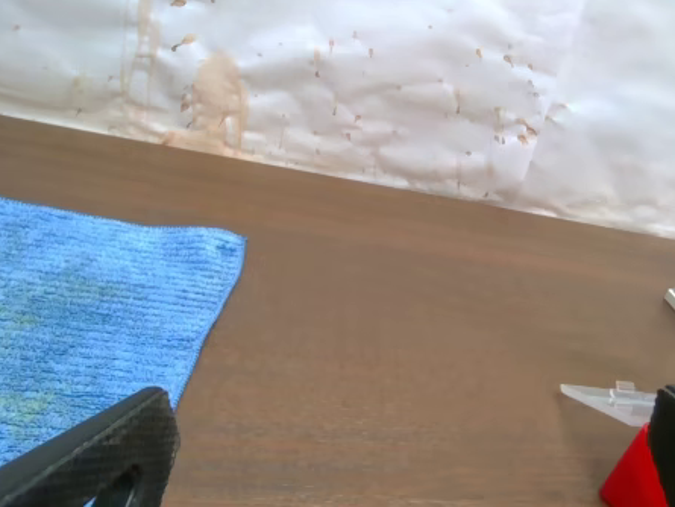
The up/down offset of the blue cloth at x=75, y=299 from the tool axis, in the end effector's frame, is 11 cm down.
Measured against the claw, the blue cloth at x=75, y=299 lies left.
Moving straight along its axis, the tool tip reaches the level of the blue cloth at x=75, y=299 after 19 cm.
